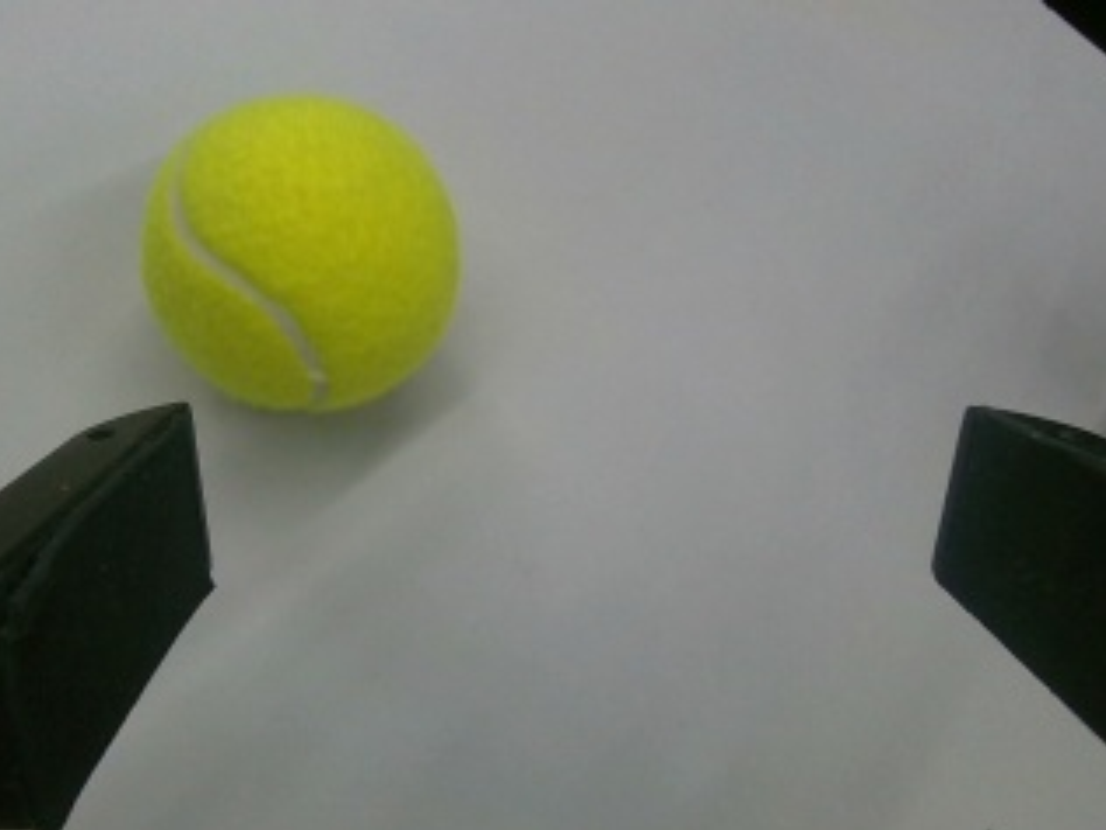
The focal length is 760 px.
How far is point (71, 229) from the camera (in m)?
0.190
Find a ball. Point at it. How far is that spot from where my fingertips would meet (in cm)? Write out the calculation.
Where the fingertips would meet: at (558, 434), depth ≈ 11.2 cm
Ball: at (299, 253), depth ≈ 13.4 cm
Ahead = object depth − fingertip depth = 13.4 − 11.2 = 2.2 cm
Right of the fingertips ≈ -4.4 cm
Down from the fingertips ≈ -3.1 cm
Distance = √(ahead² + right² + down²) = √(2.2² + (-4.4)² + (-3.1)²) = 5.8 cm
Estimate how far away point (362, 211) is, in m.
0.137
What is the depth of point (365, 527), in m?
0.182
